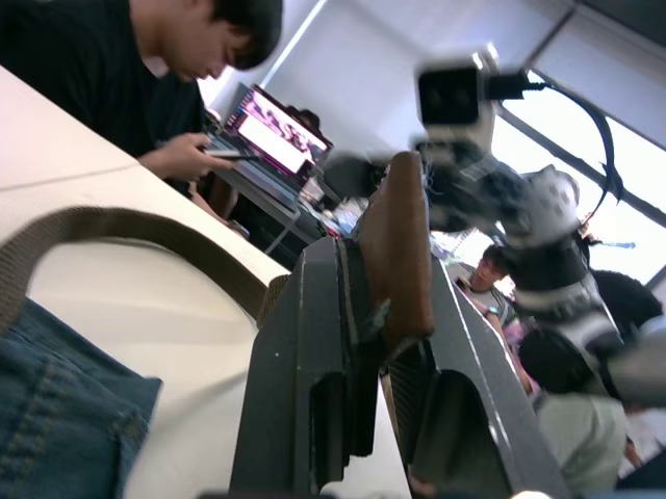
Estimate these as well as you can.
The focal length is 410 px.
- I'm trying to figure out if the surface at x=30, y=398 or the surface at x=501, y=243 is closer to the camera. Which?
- the surface at x=30, y=398
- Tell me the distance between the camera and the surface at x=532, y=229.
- about 315 millimetres
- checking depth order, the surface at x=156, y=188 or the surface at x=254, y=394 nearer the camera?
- the surface at x=254, y=394
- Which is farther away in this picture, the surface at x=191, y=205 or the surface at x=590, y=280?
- the surface at x=191, y=205
